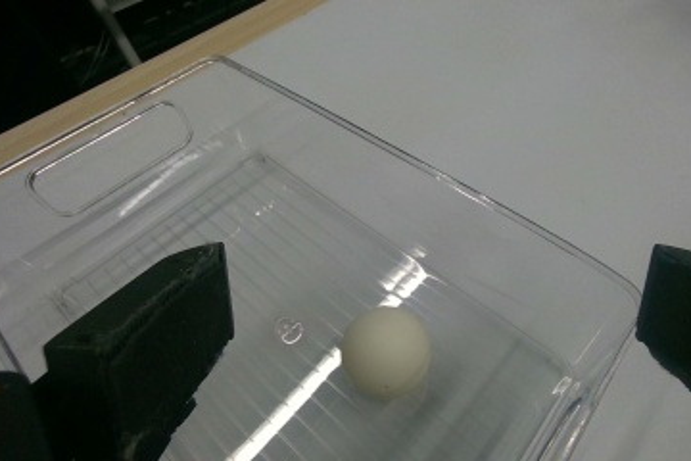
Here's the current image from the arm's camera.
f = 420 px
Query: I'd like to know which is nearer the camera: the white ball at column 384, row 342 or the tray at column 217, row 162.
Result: white ball
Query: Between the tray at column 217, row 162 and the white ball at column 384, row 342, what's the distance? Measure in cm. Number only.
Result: 20.7
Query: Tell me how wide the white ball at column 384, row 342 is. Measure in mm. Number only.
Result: 40
